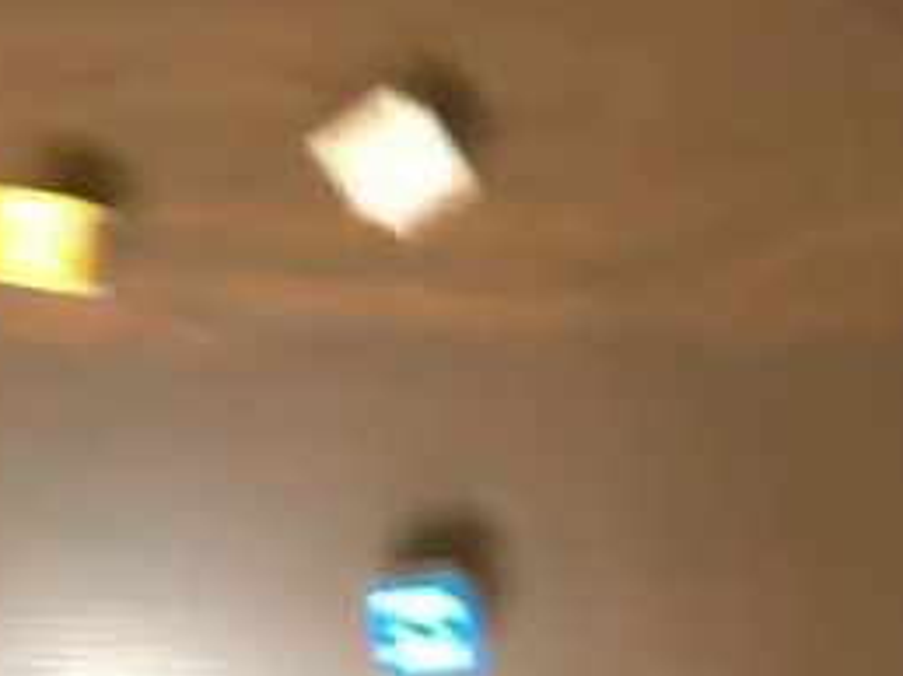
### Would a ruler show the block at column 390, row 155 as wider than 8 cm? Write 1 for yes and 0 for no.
0

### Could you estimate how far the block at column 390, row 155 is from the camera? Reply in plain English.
Looking through the camera, the block at column 390, row 155 is about 34.8 cm away.

